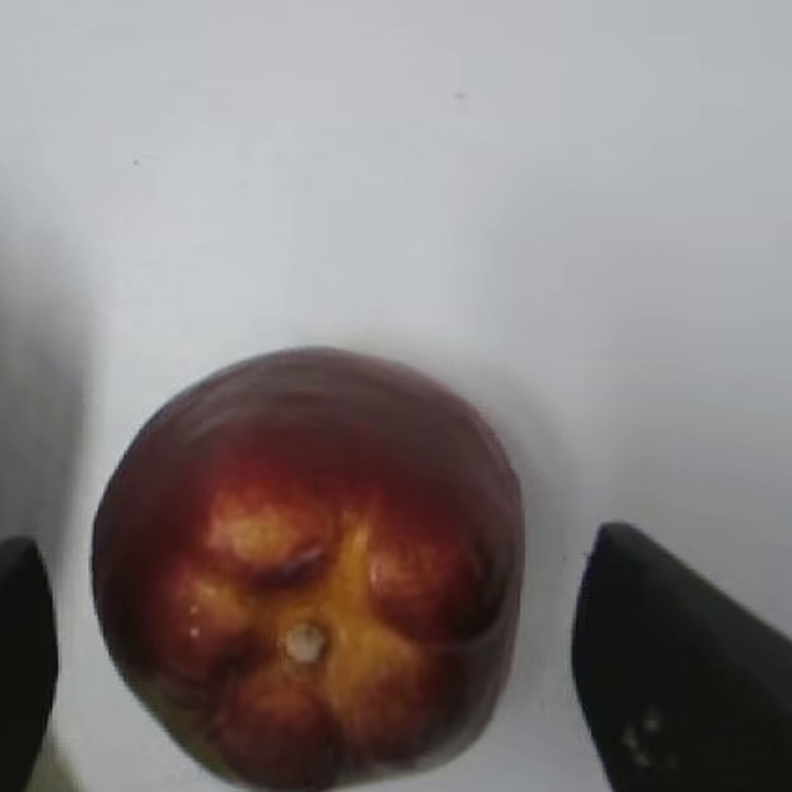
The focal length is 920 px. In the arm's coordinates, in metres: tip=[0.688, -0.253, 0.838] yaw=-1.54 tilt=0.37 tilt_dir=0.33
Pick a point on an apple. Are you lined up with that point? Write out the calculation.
Apple: pixel (308, 565)
Spot straight below the gripper: (318, 609)
Error right in the image ≈ 0.000 m
Error up in the image ≈ 0.009 m
Image right, in the arm's axes = (cos(yaw), sin(yaw)) = (cos(-1.54), sin(-1.54)) = (0.031, -1.000)
Image up, in the arm's axes = (-sin(yaw), cos(yaw)) = (1.000, 0.031)
Move = error right · image right + error up · image up = 0.000 · (0.031, -1.000) + 0.009 · (1.000, 0.031) = (0.009, 0.000) m
Target = tip + move = (0.688, -0.253) + (0.009, 0.000) = (0.697, -0.253) m
Length of the move = √(0.009² + 0.000²) = 0.009 m
Lined up (within 0.02 m)? 0.009 < 0.02, so yes
